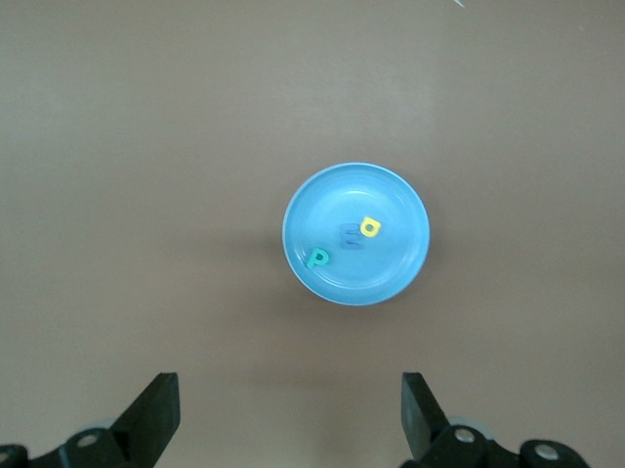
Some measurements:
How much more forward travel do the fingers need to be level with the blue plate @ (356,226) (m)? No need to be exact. 0.36 m
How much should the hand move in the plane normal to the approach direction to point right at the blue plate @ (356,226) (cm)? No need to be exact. 7 cm to the right, 5 cm up
